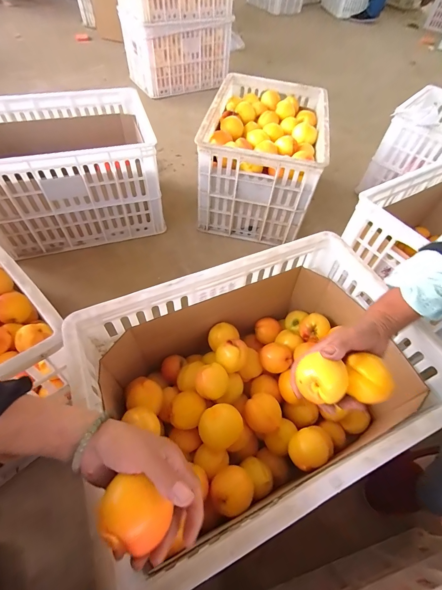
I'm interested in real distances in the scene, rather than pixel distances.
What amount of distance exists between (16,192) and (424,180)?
1.04 metres

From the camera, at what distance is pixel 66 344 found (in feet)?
1.33

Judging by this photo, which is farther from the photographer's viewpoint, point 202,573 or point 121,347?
point 121,347

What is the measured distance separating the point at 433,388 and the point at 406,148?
84.1 cm

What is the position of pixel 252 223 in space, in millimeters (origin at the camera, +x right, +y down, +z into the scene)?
(100, -228, 915)

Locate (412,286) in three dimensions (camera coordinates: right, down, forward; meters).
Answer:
(0.254, -0.011, 0.382)

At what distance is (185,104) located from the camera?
1509 millimetres

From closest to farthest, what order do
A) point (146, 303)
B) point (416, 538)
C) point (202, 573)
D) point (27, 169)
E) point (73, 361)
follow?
point (202, 573) < point (73, 361) < point (146, 303) < point (416, 538) < point (27, 169)

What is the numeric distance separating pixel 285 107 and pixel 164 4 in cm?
83.3

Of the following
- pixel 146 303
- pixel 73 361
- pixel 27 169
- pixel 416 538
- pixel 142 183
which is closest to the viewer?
pixel 73 361

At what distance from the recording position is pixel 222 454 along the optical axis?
48.3cm

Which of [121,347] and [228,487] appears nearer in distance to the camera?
[228,487]

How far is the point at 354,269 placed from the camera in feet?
1.71

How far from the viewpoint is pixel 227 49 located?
1464 mm

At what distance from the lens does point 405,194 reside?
73.9cm

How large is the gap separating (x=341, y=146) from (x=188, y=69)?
0.86 m

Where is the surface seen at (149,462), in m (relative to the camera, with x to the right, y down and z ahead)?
(-0.062, 0.147, 0.252)

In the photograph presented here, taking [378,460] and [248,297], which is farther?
[248,297]

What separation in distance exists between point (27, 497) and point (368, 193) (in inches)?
36.25

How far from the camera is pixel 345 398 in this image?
0.36 meters

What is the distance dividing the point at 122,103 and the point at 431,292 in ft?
3.19

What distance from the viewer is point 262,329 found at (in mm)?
651

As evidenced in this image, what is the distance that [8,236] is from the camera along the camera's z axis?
31.48 inches
